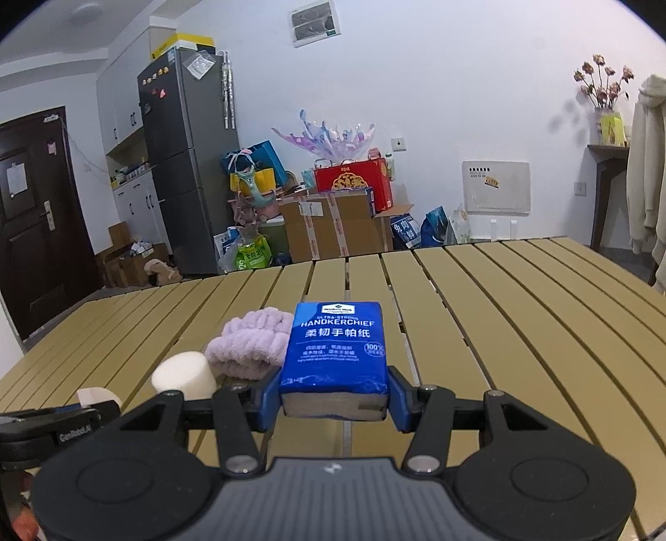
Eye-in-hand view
I want the one farther from the camera, the blue tissue pack seen at (337,346) or pixel (320,149).
pixel (320,149)

How far is the blue tissue pack seen at (337,346) located from pixel (320,149)?
1.97 metres

I'd like to know which is nearer the camera: pixel (370,167) or pixel (243,98).
pixel (370,167)

Give me the depth of pixel (540,147).
1.40 metres

At what distance from the camera does pixel (436,187) appear?
1.80 metres

Give me the depth of pixel (540,224).
1.61 metres

the depth at pixel (393,138)?
1.76 metres

